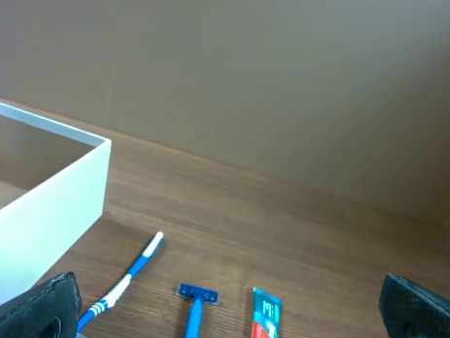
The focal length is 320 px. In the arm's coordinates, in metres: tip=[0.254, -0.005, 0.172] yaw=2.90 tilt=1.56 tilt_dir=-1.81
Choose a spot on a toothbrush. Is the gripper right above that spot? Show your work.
Toothbrush: pixel (108, 300)
Spot straight below the gripper: below the picture
Offset right in the picture ≈ -0.066 m
Offset up in the picture ≈ 0.128 m
Picture right, in the arm's axes = (cos(yaw), sin(yaw)) = (cos(2.90), sin(2.90)) = (-0.971, 0.239)
Picture up, in the arm's axes = (-sin(yaw), cos(yaw)) = (-0.239, -0.971)
Move = offset right × picture right + offset up × picture up = -0.066 × (-0.971, 0.239) + 0.128 × (-0.239, -0.971) = (0.033, -0.140) m
New position = tip + move = (0.254, -0.005) + (0.033, -0.140) = (0.287, -0.145) m
Length of the move = √(0.033² + (-0.140)²) = 0.144 m
Lined up (within 0.02 m)? 0.144 ≥ 0.02, so no
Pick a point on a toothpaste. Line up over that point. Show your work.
Toothpaste: pixel (267, 304)
Spot straight below the gripper: below the picture
Offset right in the picture ≈ 0.085 m
Offset up in the picture ≈ 0.166 m
Picture right, in the arm's axes = (cos(yaw), sin(yaw)) = (cos(2.90), sin(2.90)) = (-0.971, 0.239)
Picture up, in the arm's axes = (-sin(yaw), cos(yaw)) = (-0.239, -0.971)
Move = offset right × picture right + offset up × picture up = 0.085 × (-0.971, 0.239) + 0.166 × (-0.239, -0.971) = (-0.122, -0.141) m
New position = tip + move = (0.254, -0.005) + (-0.122, -0.141) = (0.132, -0.146) m
Length of the move = √((-0.122)² + (-0.141)²) = 0.186 m
Already lined up (within 0.02 m)? 0.186 ≥ 0.02, so no
